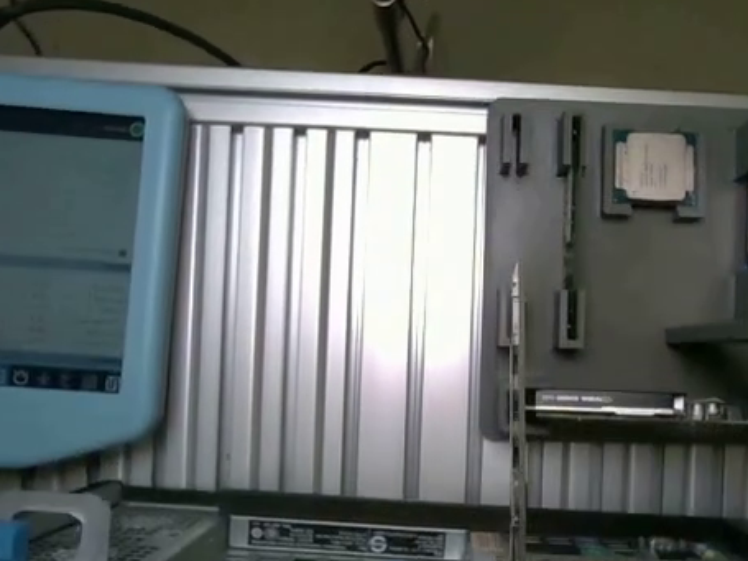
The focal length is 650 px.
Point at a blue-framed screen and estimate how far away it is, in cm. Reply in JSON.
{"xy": [43, 262], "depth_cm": 37.5}
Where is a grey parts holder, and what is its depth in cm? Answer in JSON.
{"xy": [635, 277], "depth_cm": 41.2}
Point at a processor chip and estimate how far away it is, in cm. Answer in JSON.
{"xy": [655, 166], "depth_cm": 40.1}
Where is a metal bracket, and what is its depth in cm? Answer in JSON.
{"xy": [684, 410], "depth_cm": 33.5}
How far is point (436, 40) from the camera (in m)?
1.283
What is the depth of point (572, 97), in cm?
41.8
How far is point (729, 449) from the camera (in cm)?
42.1
